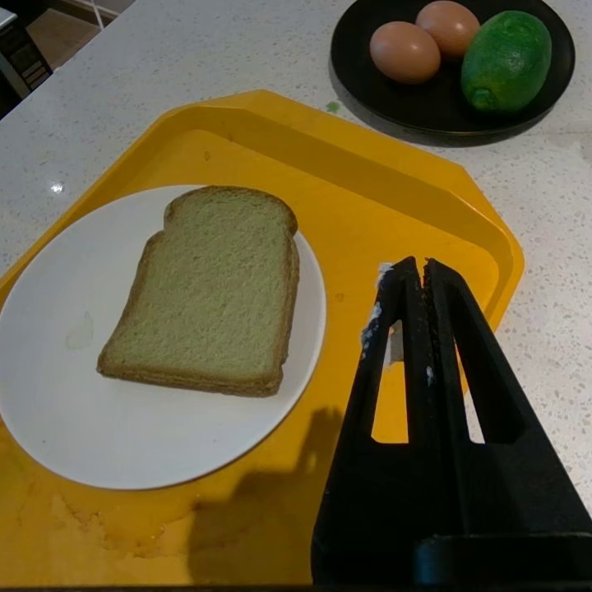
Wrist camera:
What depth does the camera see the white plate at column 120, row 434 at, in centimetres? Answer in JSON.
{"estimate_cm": 30.6}
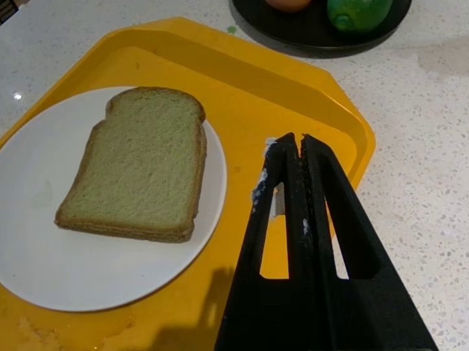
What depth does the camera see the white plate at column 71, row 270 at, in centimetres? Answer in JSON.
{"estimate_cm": 31.9}
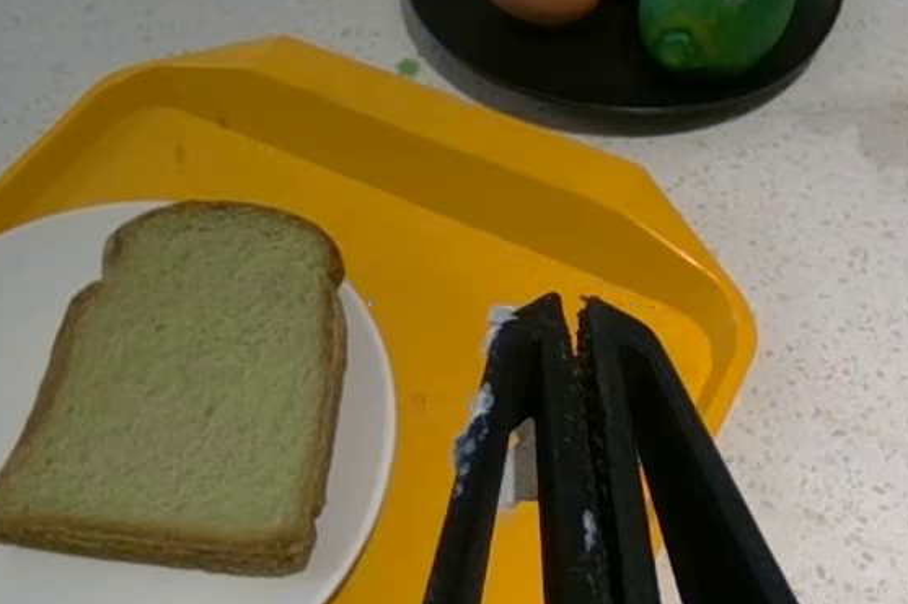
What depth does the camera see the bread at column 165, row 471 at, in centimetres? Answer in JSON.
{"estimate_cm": 34.7}
